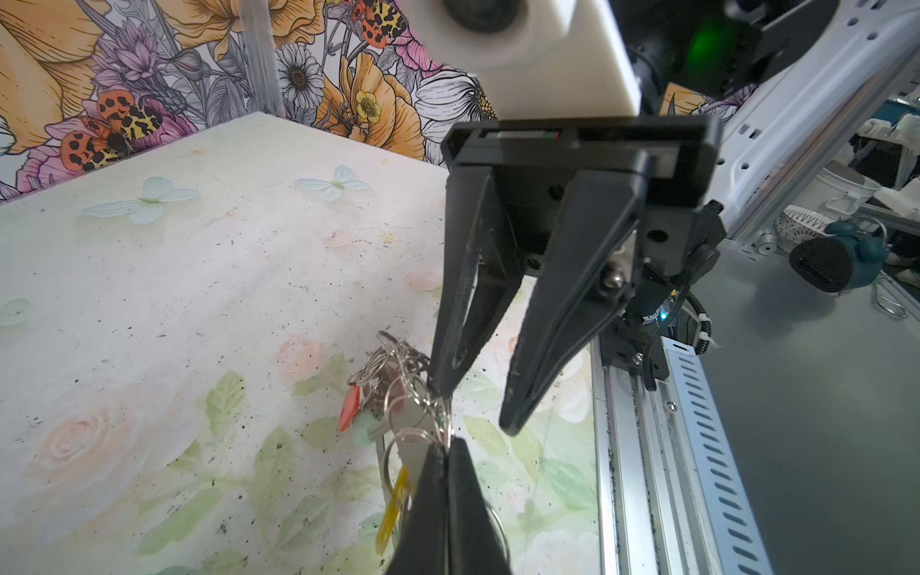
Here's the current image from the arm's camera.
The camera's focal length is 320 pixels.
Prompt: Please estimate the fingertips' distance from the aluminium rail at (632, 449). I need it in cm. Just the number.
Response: 28.3

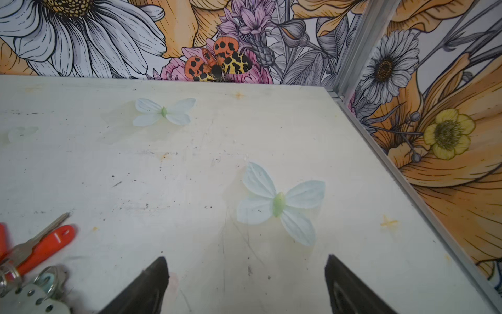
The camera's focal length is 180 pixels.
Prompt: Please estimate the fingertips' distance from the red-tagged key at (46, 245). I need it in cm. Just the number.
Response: 18.8

